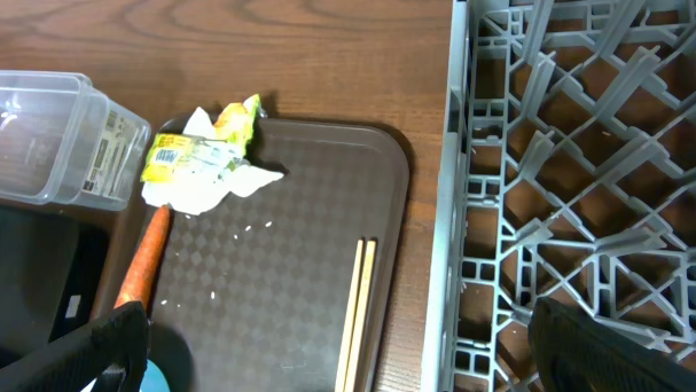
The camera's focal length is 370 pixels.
the spot at x=375, y=225 camera depth: 33 cm
distance between the spot at x=659, y=31 and the spot at x=155, y=313: 51 cm
depth of the spot at x=544, y=291: 27 cm
range the spot at x=544, y=291 to the spot at x=482, y=60: 20 cm
the spot at x=659, y=31 or the spot at x=165, y=175 farther away: the spot at x=165, y=175
the spot at x=210, y=371 depth: 35 cm
distance the spot at x=375, y=225 to the spot at x=210, y=371: 21 cm
depth to the spot at x=482, y=60: 33 cm
